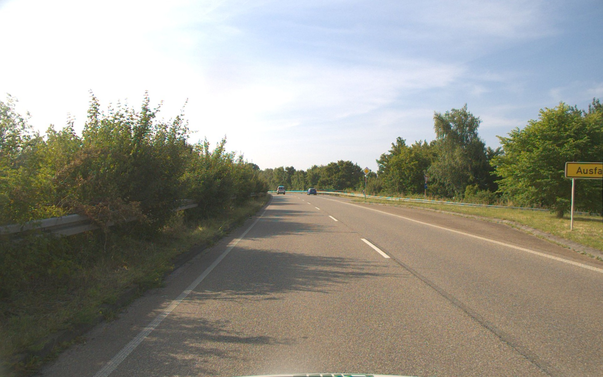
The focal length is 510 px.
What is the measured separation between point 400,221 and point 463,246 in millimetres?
9531

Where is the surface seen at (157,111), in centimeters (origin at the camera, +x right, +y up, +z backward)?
(-317, 150, -1080)

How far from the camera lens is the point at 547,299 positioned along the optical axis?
22.8 ft

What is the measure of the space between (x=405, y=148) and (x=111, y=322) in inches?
2431

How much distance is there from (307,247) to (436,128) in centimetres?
4843

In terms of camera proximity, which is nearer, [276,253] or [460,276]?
[460,276]

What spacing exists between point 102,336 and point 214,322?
3.82 ft

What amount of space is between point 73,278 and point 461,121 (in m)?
55.3

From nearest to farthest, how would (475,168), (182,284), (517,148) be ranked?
(182,284), (517,148), (475,168)

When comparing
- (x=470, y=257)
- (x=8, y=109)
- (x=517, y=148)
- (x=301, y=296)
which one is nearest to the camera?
(x=301, y=296)

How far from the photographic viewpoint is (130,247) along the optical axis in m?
9.68

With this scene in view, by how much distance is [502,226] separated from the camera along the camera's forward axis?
1975cm

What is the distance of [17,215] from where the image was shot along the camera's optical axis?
5.89 metres

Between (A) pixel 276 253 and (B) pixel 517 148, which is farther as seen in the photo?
(B) pixel 517 148

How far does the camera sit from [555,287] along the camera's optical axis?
7.73 metres

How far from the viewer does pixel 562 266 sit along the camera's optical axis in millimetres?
9755

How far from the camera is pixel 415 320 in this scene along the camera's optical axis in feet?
19.1

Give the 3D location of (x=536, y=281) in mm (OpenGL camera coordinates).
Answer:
(3741, -1490, -8236)

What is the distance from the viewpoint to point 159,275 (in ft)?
23.9

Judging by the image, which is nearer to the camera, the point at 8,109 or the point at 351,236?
the point at 351,236

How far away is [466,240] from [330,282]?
297 inches

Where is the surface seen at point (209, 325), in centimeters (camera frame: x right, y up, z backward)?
(-108, -148, -566)

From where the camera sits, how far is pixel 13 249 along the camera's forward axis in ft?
18.8
